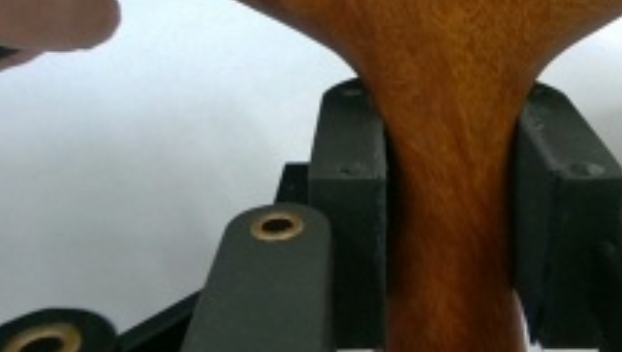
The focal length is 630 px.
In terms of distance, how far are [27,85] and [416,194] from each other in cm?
27.3

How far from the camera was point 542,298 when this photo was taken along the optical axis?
7.9 cm

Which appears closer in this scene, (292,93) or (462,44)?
(462,44)

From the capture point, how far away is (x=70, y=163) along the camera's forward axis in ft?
0.87

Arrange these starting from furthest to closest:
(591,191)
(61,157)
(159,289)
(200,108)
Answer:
(200,108) > (61,157) > (159,289) > (591,191)

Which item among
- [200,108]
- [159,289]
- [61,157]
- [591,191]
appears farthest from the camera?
[200,108]

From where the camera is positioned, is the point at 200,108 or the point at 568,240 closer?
the point at 568,240

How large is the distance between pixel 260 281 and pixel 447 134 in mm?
37

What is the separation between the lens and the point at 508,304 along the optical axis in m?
0.09

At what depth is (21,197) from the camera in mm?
251

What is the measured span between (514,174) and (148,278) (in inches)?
6.05

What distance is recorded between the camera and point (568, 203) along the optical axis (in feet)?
0.24

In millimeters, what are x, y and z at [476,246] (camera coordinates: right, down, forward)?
(24, 10, 87)

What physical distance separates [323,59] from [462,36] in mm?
243

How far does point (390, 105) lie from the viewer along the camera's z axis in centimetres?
9.1

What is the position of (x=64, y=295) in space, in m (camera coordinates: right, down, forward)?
(-0.076, 0.037, 0.211)

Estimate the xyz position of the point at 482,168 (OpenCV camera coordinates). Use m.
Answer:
(0.025, -0.001, 0.087)

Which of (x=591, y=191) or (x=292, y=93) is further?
(x=292, y=93)

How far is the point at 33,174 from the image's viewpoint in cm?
26.0

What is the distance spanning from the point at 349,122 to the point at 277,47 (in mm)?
252

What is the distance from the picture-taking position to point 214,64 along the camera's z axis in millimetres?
325

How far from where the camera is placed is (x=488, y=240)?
0.287 ft
